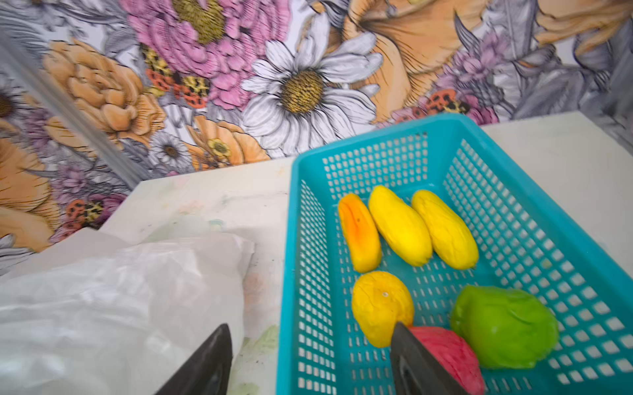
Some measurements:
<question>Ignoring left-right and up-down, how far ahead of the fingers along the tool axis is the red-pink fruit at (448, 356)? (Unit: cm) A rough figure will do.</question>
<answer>6 cm</answer>
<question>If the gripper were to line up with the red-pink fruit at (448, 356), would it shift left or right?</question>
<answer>right</answer>
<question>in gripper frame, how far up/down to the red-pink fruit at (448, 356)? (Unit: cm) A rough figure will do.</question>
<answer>down by 12 cm</answer>
